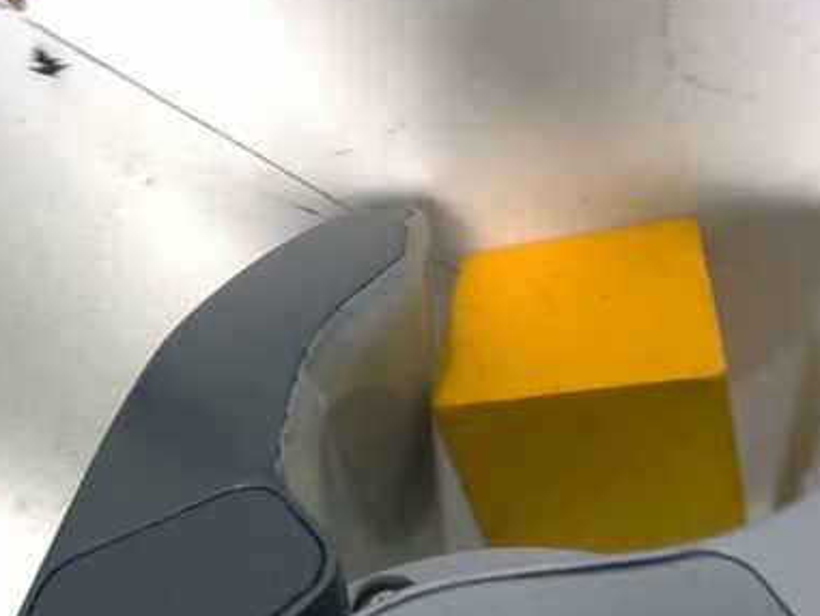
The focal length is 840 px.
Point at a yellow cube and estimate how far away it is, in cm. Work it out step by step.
Position in the image: (582, 390)
Edge pixels: (438, 421), (723, 373)
Apparent span = sqrt((723 - 438)^2 + (421 - 373)^2) = 289 px
True span: about 3.8 cm
Distance from the camera = focal length * true span / apparent span = 840 * 3.8 / 289 = 11.0 cm
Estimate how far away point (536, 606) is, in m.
0.06
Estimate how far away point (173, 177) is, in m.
0.15
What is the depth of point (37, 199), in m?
0.16
